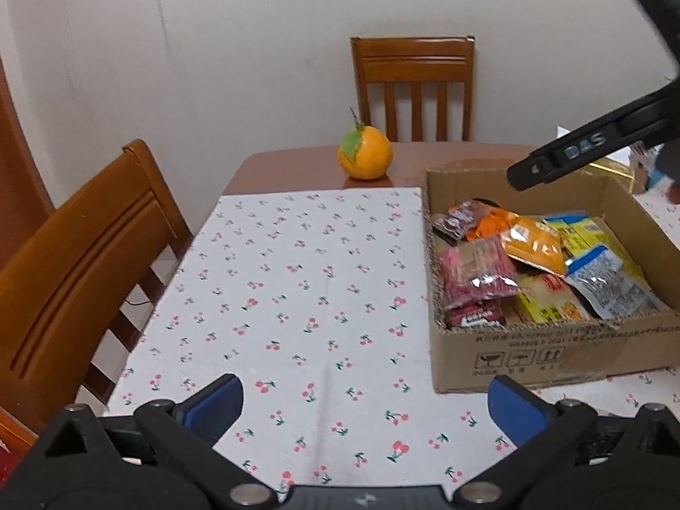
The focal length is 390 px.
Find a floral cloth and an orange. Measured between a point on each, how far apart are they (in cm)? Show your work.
Floral cloth: at (301, 294), depth ≈ 39.5 cm
Orange: at (365, 152), depth ≈ 52.9 cm
Difference in the image plane ≈ 20.7 cm
Depth difference = 52.9 − 39.5 = 13.4 cm
Straight-line distance = √(difference in the image plane² + depth difference²) = √(20.7² + 13.4²) = 24.7 cm
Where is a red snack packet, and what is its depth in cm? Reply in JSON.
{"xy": [476, 271], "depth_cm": 32.2}
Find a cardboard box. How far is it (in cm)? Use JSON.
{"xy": [541, 356], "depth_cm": 26.3}
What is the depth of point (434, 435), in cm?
27.4
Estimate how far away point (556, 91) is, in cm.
113.3
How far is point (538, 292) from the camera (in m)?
0.322
